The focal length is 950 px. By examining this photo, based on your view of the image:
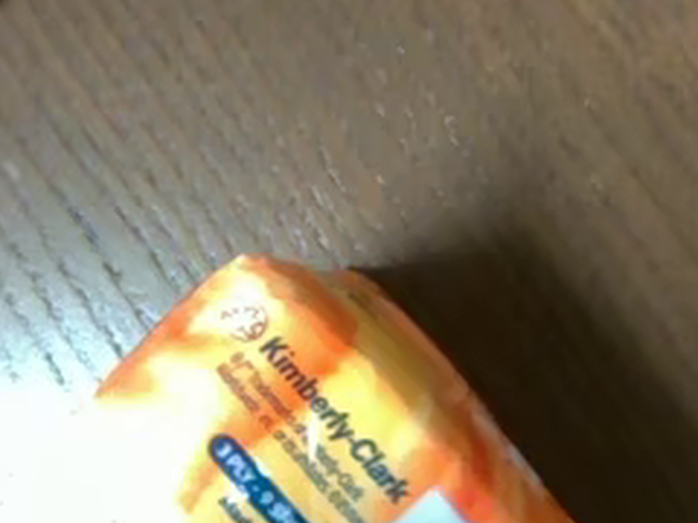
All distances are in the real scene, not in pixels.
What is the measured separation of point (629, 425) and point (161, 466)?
0.071 m

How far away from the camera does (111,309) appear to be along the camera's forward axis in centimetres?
13.8

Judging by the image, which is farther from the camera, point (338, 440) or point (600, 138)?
point (600, 138)

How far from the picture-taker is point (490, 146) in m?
0.133

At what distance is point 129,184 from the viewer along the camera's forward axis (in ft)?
0.455

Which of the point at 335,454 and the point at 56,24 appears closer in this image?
the point at 335,454

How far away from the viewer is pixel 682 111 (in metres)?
0.130

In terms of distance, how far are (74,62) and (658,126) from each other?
0.268 ft

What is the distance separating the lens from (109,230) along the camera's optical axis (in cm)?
13.9

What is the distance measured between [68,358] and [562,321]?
0.070 m

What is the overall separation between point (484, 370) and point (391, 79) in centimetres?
4.3

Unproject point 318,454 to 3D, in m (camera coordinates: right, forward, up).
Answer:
(-0.002, 0.083, -0.017)

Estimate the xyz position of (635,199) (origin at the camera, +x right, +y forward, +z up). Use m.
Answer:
(0.040, 0.130, 0.009)

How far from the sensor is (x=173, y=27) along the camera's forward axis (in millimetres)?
139

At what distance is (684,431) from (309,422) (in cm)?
6.8

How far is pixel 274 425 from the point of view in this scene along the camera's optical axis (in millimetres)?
83

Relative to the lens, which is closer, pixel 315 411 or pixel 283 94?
pixel 315 411

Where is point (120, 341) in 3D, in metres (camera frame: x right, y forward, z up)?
(-0.031, 0.138, -0.012)

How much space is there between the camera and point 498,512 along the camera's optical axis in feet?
0.270

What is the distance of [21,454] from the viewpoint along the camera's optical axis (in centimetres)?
13.9
